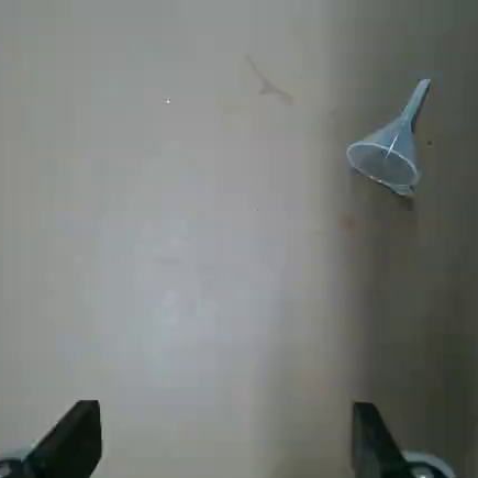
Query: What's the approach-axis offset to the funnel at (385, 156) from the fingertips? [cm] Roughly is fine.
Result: 39 cm
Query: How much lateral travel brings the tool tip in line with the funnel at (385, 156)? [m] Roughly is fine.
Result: Right by 0.17 m
